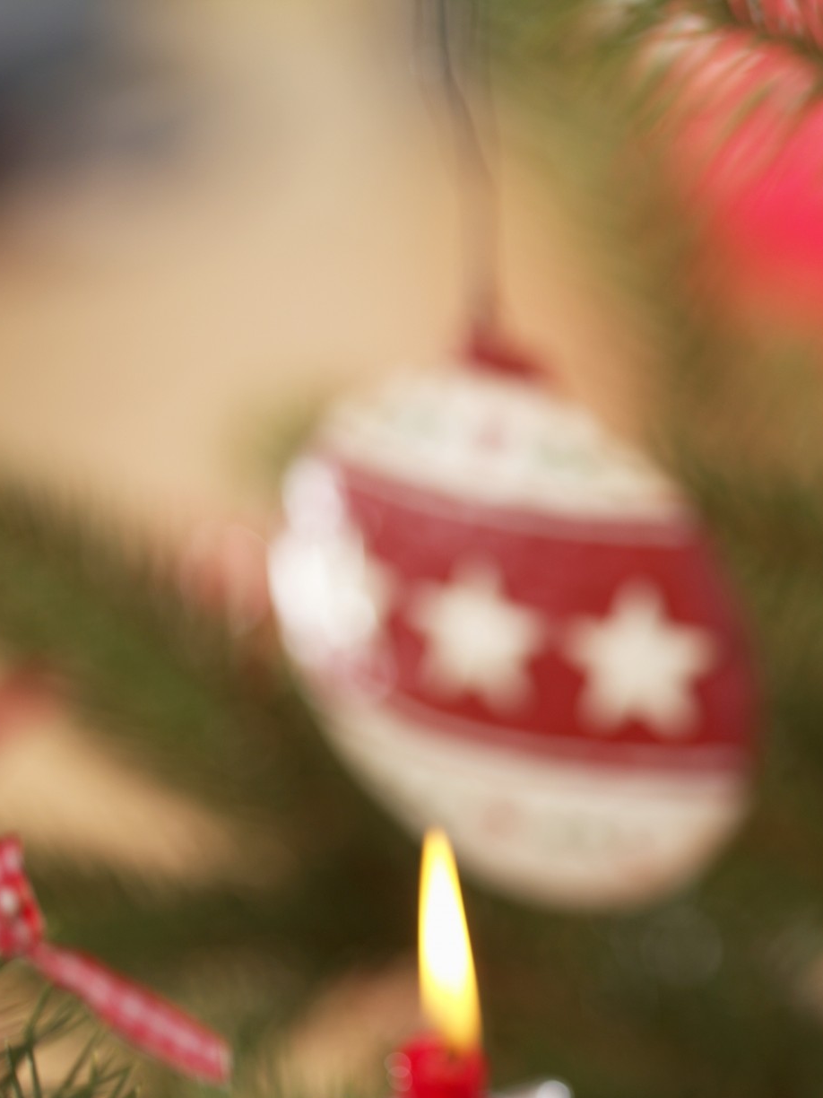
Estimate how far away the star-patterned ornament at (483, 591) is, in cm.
69.0
